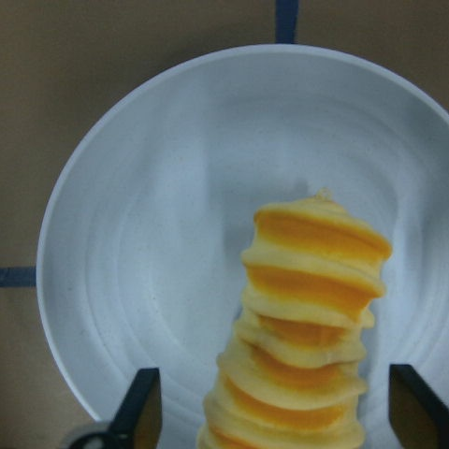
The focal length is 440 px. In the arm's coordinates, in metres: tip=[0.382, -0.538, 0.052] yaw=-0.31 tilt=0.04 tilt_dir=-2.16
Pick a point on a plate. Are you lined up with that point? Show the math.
Plate: at (243, 128)
Going straight down, the gripper lands at: (271, 377)
Offset right in the image ≈ -0.009 m
Offset up in the image ≈ 0.095 m
Image right, in the arm's axes = (cos(yaw), sin(yaw)) = (cos(-0.31), sin(-0.31)) = (0.952, -0.305)
Image up, in the arm's axes = (-sin(yaw), cos(yaw)) = (0.305, 0.952)
Move = offset right · image right + offset up · image up = -0.009 · (0.952, -0.305) + 0.095 · (0.305, 0.952) = (0.020, 0.093) m
Goal = tip + move = (0.382, -0.538) + (0.020, 0.093) = (0.402, -0.445) m
Distance to move = √(0.020² + 0.093²) = 0.095 m
Lined up (within 0.02 m)? 0.095 ≥ 0.02, so no
